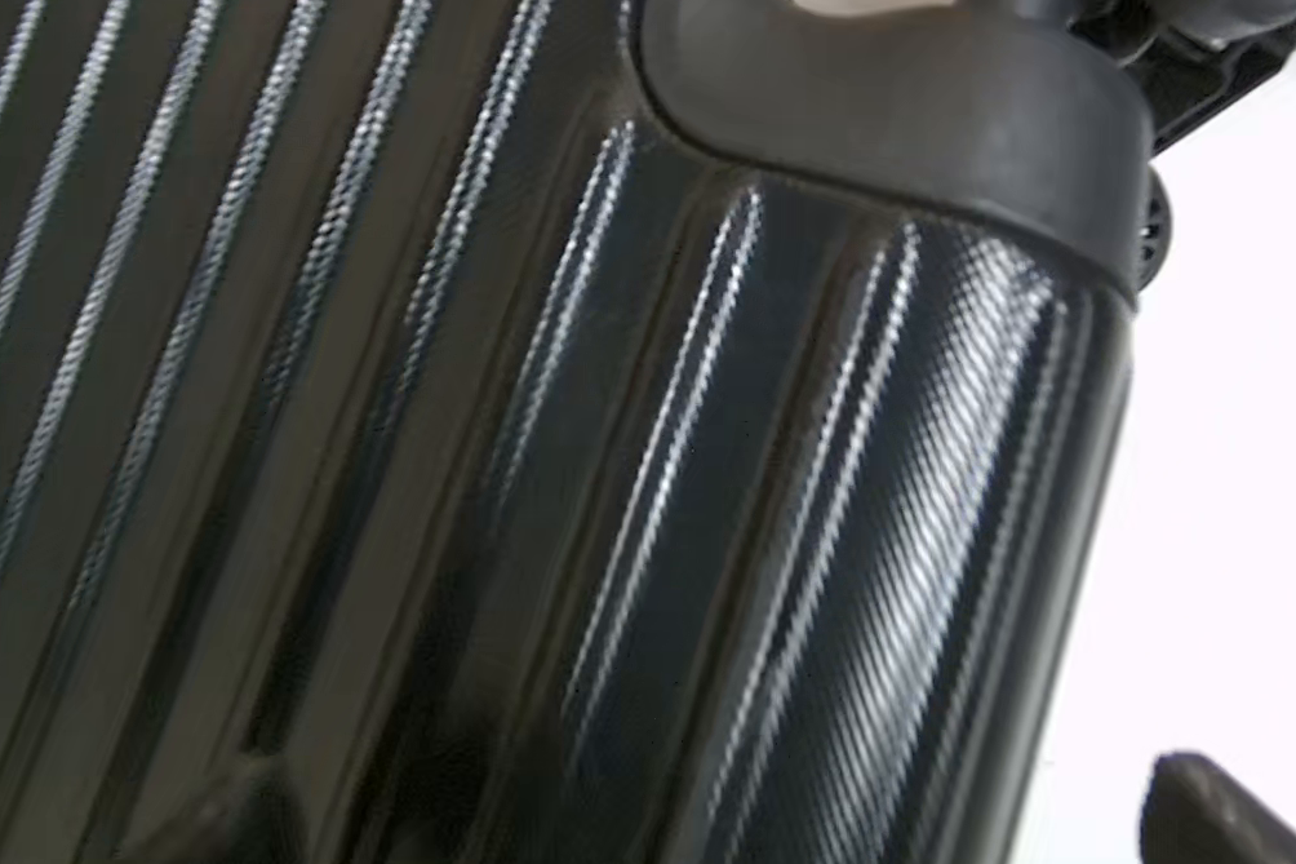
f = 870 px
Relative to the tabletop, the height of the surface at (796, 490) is 8.4 inches.
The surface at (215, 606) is 8.3 inches above the tabletop.
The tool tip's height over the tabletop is 8.4 inches.
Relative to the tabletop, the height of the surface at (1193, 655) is 0.0 inches.
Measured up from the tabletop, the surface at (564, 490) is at 8.3 inches.
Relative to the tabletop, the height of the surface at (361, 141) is 8.3 inches.
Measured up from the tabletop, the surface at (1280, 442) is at 0.0 inches.
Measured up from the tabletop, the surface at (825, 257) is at 8.3 inches.
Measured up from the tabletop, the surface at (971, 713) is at 8.1 inches.
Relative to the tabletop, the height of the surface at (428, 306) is 8.3 inches.
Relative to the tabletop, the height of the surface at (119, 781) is 8.3 inches.
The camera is 12.3 inches above the tabletop.
